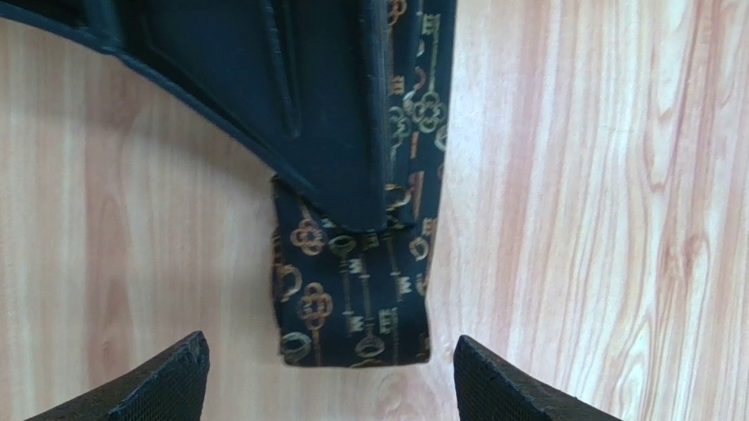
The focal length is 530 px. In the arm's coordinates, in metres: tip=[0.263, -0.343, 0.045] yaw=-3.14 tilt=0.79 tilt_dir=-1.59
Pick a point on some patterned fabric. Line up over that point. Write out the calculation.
Patterned fabric: pixel (352, 277)
Going straight down, the gripper lands at: (329, 347)
Offset right in the image ~ 0.007 m
Offset up in the image ~ 0.021 m
Image right, in the arm's axes = (cos(yaw), sin(yaw)) = (cos(-3.14), sin(-3.14)) = (-1.000, -0.002)
Image up, in the arm's axes = (-sin(yaw), cos(yaw)) = (0.002, -1.000)
Move = offset right * image right + offset up * image up = 0.007 * (-1.000, -0.002) + 0.021 * (0.002, -1.000) = (-0.007, -0.021) m
Goal = tip + move = (0.263, -0.343) + (-0.007, -0.021) = (0.256, -0.364) m
Length of the move = sqrt((-0.007)**2 + (-0.021)**2) = 0.022 m
Lined up already (within 0.02 m)? 0.022 >= 0.02, so no
